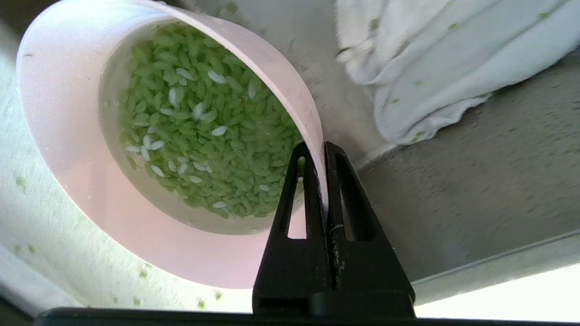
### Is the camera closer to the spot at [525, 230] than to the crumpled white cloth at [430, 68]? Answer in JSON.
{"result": true}

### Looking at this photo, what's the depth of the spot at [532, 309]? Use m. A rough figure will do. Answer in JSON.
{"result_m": 0.20}

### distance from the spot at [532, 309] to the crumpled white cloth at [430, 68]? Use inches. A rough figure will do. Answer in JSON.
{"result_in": 9}

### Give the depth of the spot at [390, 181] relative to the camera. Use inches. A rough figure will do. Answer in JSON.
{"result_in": 14}

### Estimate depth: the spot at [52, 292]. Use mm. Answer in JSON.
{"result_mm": 346}

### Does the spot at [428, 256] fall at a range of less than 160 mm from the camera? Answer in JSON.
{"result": false}

